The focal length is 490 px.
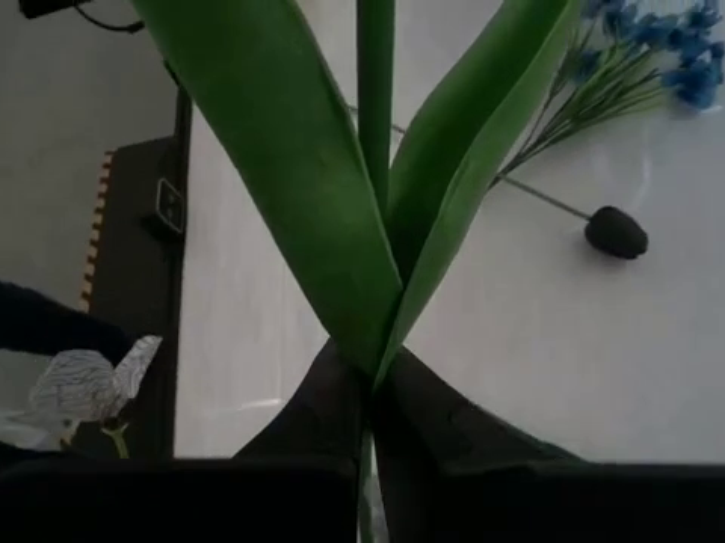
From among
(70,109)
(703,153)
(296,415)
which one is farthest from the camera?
(70,109)

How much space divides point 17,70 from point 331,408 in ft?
8.951

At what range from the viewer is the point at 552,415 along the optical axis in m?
0.362

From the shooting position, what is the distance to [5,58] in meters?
2.148

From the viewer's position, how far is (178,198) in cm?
47.5

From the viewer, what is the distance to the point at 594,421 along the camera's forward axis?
0.357 m

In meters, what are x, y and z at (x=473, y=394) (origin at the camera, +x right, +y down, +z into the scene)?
(0.082, 0.092, 0.376)

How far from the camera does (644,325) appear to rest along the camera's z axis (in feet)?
1.248

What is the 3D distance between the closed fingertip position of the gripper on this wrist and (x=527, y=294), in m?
0.320

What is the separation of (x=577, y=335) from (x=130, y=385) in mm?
371

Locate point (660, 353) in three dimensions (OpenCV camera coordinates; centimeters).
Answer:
(21.3, 5.9, 37.0)

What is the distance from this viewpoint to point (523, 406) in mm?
367

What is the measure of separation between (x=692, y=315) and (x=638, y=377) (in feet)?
0.208

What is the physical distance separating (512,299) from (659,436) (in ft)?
0.436

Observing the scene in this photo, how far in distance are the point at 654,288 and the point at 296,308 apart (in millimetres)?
281

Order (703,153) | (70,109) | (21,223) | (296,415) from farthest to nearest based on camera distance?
1. (70,109)
2. (21,223)
3. (703,153)
4. (296,415)

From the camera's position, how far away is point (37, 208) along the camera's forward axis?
170.6 centimetres

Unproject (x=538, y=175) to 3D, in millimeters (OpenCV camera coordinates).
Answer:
(153, -84, 445)

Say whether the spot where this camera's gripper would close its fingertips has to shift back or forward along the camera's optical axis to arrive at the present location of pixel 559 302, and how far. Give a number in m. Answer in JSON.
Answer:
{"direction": "forward", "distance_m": 0.287}

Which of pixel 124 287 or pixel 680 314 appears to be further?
pixel 124 287

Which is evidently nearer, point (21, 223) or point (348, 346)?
point (348, 346)

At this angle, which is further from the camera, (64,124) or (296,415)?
(64,124)

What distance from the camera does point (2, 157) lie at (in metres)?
1.859

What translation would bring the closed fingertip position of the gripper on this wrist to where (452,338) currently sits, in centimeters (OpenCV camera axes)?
(6.9, 3.4, 28.7)

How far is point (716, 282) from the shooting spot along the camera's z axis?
38.7 centimetres

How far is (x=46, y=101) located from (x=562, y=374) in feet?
7.610

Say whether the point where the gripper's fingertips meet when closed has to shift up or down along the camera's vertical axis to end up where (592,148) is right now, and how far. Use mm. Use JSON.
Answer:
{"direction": "up", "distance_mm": 127}
